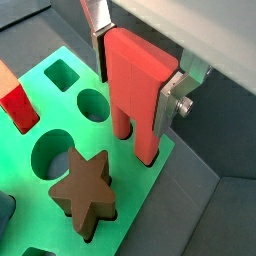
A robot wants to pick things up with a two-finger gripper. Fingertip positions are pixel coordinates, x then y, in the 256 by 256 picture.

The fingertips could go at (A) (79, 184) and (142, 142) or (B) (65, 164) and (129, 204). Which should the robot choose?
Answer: B

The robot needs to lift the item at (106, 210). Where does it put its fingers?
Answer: [[50, 225], [122, 172]]

